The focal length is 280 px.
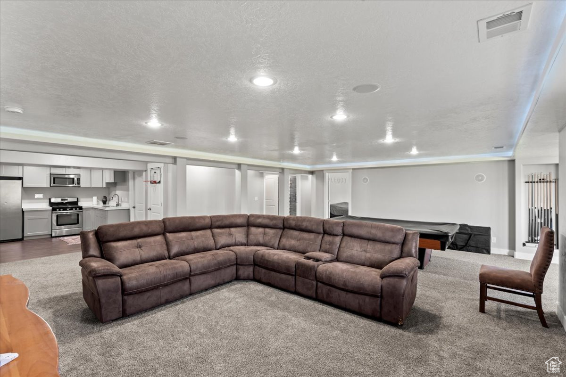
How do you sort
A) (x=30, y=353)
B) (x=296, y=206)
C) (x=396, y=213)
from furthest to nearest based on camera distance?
(x=296, y=206)
(x=396, y=213)
(x=30, y=353)

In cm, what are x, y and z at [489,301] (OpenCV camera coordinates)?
(262, 144, 356)

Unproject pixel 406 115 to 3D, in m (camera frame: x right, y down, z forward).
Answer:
(1.43, -0.84, 3.25)

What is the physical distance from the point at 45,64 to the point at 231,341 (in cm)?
267

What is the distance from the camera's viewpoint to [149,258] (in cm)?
377

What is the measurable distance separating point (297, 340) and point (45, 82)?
3.13 metres

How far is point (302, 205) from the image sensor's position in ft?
36.3

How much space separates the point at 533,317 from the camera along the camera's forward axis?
3.15 metres

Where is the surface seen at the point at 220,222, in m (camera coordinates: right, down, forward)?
(-1.08, 0.58, 4.84)

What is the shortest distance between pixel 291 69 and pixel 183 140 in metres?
3.46

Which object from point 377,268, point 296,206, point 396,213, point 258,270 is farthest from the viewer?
point 296,206

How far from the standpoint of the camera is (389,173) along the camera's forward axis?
823 cm

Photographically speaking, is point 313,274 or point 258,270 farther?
point 258,270

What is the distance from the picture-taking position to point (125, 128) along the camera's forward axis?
408 cm

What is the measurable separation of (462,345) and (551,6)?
263 cm

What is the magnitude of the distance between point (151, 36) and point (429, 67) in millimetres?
1860

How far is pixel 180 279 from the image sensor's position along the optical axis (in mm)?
3531

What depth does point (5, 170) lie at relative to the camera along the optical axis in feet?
23.2

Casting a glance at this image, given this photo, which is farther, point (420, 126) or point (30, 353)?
point (420, 126)

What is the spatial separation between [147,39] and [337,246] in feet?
11.0

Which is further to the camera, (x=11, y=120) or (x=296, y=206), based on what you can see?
(x=296, y=206)

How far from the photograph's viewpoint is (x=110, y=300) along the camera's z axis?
2912mm

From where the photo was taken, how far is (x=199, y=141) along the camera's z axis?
5105 millimetres
